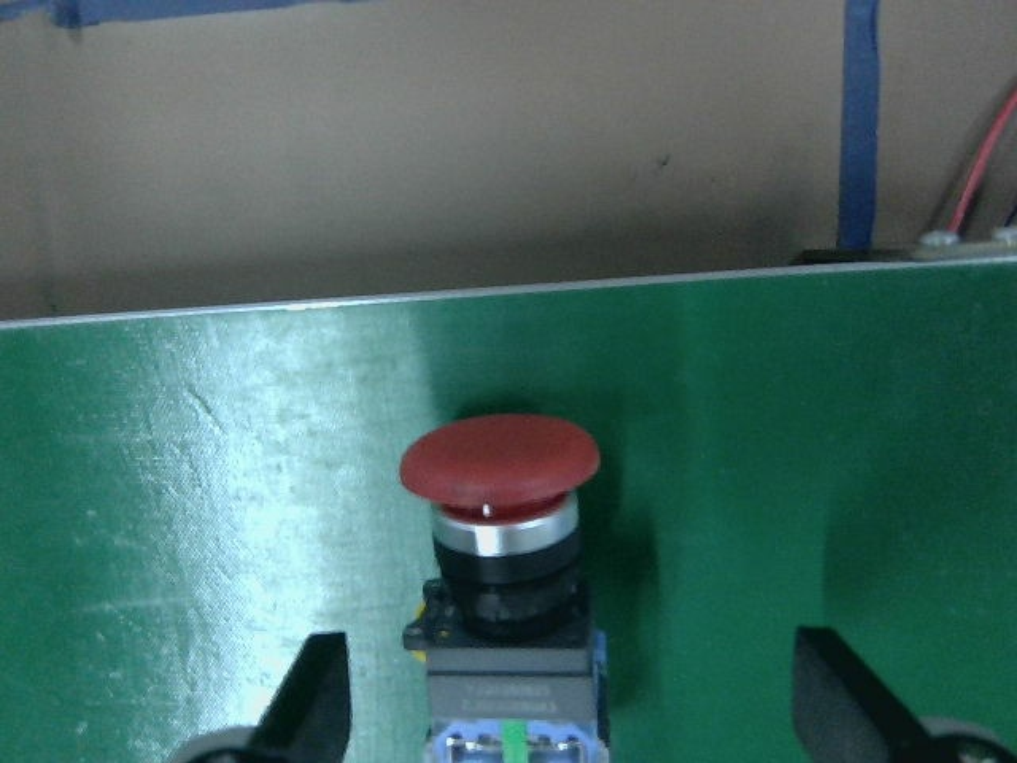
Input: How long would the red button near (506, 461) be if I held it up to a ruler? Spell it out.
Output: thirty-nine millimetres
